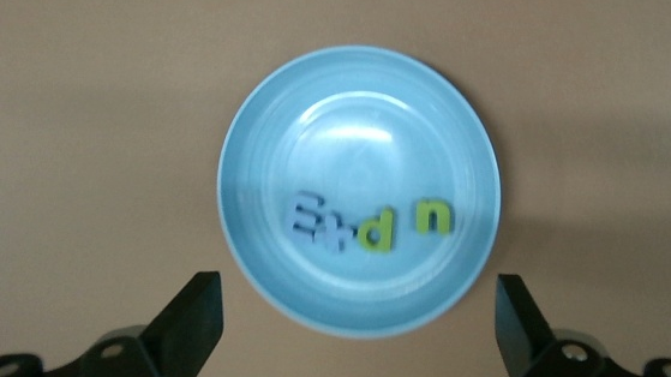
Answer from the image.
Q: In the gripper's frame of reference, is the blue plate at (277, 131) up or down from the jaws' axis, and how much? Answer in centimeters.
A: Up 4.1cm
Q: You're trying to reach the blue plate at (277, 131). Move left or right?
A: Left
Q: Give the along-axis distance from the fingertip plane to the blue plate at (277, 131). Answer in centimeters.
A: Approx. 18.4cm
